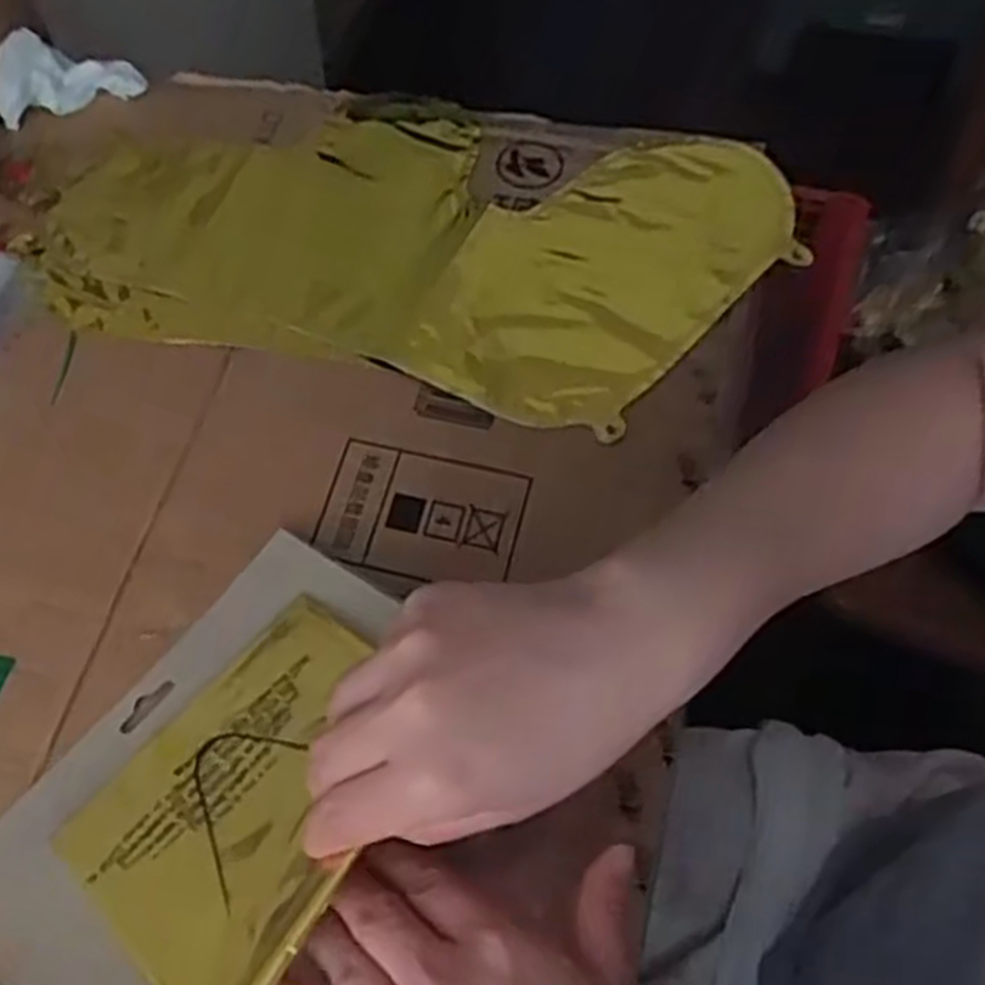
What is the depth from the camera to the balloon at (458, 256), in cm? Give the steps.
Opposite edges: (13, 152), (808, 257)
Real size parallel to the image plane ≈ 44.3 cm
Apparent size = √((808 - 13)² + (257 - 152)²) = 802 px
Focal length ≈ 1020 px
Depth = focal length × real size / apparent size = 1020 × 44.3 / 802 = 56.3 cm
